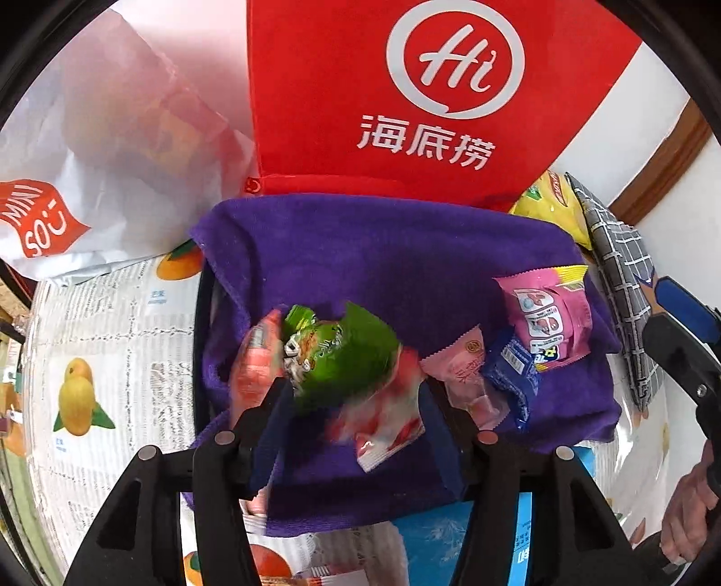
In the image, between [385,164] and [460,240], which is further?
[460,240]

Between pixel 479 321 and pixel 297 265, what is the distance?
14.6 centimetres

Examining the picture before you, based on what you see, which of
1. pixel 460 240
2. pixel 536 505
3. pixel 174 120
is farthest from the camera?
pixel 460 240

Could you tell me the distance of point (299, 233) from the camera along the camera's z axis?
0.191m

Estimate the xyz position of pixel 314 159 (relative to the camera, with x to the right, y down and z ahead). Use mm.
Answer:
(-27, -102, 163)

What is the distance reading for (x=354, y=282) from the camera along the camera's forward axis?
19.8 centimetres

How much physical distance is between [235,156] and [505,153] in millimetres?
212

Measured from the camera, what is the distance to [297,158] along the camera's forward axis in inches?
6.33

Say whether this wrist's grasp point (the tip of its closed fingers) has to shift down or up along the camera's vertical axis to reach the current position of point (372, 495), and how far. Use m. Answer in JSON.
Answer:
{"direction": "down", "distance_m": 0.070}

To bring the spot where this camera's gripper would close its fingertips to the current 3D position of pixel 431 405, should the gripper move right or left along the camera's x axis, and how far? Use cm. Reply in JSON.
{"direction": "right", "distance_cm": 2.9}

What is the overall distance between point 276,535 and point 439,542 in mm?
81

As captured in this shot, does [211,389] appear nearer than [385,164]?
Yes

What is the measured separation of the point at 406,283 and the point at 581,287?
5.83 inches

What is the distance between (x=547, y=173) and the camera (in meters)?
0.254

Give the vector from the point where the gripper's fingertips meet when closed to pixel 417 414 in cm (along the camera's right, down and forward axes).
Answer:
(3.2, 1.9, 0.5)

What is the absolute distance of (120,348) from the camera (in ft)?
0.500

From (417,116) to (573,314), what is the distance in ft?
0.558

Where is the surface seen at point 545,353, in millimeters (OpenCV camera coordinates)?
(146, 31, 175)

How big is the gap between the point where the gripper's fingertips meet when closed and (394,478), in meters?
0.073

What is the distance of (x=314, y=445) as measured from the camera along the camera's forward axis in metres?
0.153

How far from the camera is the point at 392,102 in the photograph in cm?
12.6

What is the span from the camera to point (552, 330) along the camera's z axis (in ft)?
0.521

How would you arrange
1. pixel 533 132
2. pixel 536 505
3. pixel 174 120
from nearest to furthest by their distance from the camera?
1. pixel 536 505
2. pixel 174 120
3. pixel 533 132

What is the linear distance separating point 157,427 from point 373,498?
0.146 m

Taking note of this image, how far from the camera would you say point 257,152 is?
0.492ft

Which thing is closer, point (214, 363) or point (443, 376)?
point (214, 363)

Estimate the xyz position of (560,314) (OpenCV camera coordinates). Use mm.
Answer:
(144, 1, 155)
